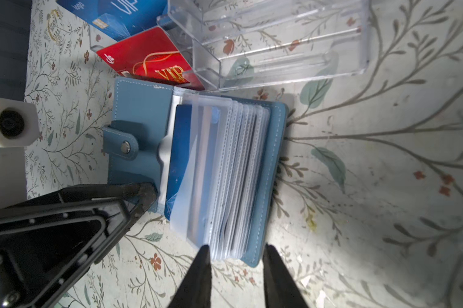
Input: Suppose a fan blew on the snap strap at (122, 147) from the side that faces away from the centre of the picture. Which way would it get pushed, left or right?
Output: right
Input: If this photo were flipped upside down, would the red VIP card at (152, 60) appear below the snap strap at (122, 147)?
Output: yes
